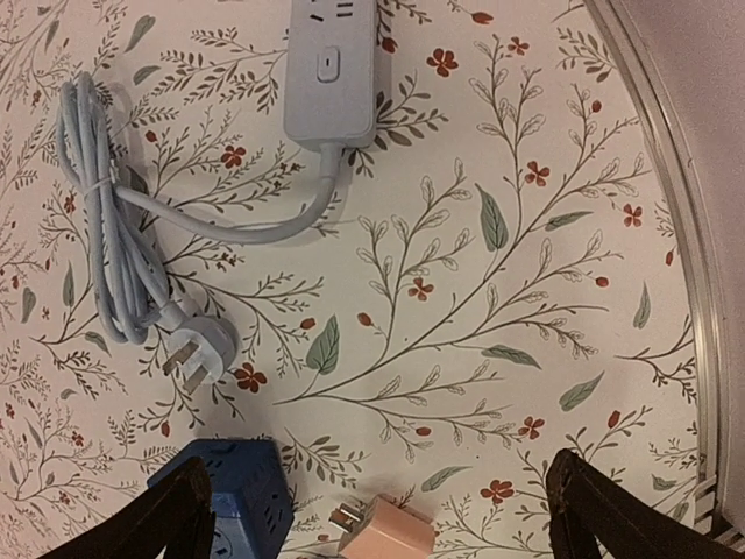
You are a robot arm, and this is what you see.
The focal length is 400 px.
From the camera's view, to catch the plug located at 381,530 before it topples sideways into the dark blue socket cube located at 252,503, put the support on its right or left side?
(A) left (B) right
(A) left
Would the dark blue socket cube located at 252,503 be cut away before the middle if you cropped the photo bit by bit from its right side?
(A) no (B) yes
(A) no
